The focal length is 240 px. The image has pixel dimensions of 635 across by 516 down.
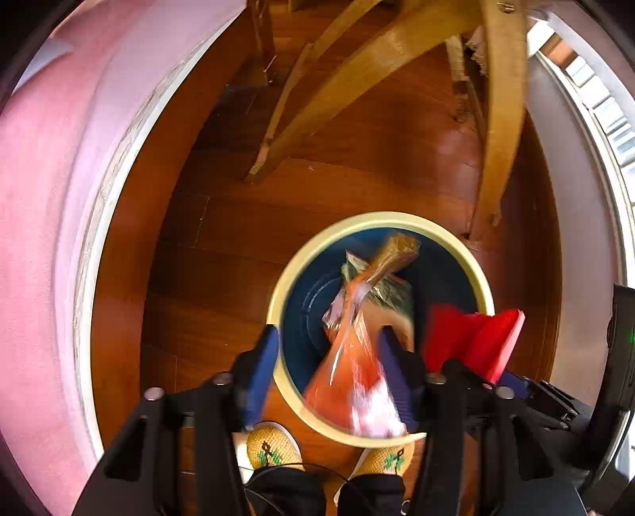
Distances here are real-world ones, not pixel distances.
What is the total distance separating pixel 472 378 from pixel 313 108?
0.305m

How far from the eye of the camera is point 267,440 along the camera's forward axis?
418mm

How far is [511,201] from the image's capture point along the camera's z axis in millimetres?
545

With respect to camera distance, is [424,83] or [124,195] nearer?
[124,195]

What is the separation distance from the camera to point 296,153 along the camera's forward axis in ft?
1.640

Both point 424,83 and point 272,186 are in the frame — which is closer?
point 272,186

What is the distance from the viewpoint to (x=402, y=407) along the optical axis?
8.2cm

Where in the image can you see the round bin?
(277, 293)

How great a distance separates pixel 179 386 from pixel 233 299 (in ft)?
0.841

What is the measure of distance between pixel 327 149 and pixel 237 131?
0.756ft

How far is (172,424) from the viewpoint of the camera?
2.42 inches

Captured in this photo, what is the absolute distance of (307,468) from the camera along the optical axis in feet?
1.439

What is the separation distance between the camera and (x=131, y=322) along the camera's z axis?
273mm

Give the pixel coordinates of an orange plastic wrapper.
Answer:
[349,364]

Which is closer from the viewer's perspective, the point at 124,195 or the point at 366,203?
the point at 124,195

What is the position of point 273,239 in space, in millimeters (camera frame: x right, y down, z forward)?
(-110, -65, 489)

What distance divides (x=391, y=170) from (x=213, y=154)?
16.67 inches

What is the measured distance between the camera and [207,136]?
0.487m

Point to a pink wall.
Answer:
(35, 237)

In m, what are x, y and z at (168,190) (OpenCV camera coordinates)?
(-0.252, -0.128, 0.310)

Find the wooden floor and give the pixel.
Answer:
(222,255)
